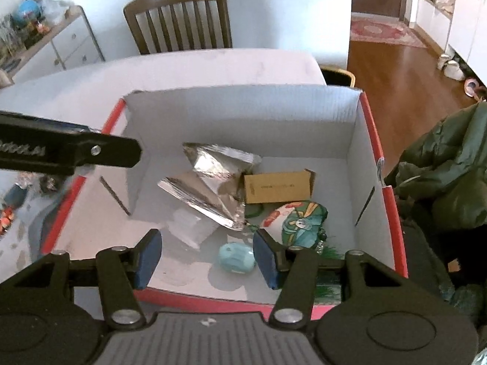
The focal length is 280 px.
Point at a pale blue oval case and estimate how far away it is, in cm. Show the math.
Pixel: (236, 257)
Edge pixels: (236, 241), (236, 273)
Size in pixels = 273 - 241 = 32 px
Actual size ~ 3.1 cm
Depth = focal length * actual size / size in pixels = 280 * 3.1 / 32 = 27.1 cm
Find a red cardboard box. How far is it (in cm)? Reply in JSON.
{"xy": [240, 108], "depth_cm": 29.8}
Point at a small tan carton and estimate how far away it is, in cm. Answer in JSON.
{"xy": [277, 185], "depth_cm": 27.7}
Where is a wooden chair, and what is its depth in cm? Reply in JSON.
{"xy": [179, 19], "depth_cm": 107.0}
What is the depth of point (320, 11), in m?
1.00
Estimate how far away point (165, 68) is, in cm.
54.3
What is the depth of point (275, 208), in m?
0.29
